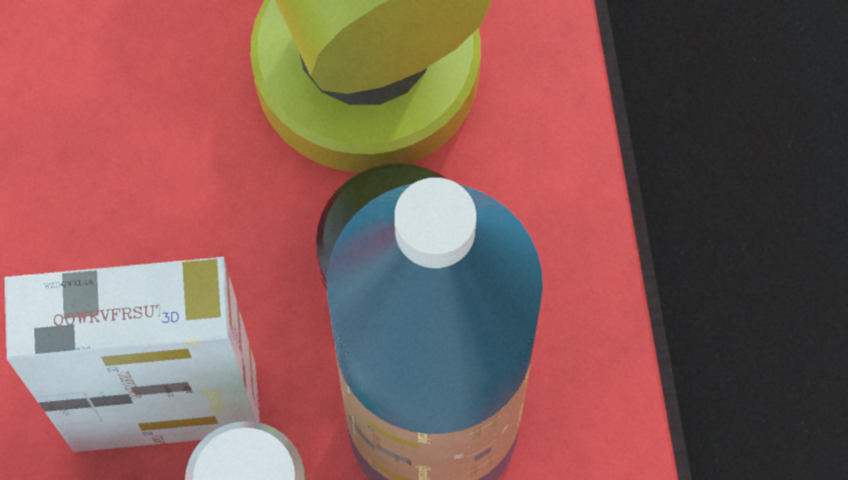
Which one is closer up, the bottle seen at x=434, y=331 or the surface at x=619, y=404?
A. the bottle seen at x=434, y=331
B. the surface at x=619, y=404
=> A
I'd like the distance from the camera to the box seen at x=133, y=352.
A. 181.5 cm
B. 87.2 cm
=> B
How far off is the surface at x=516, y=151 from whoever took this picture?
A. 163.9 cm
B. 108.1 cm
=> B
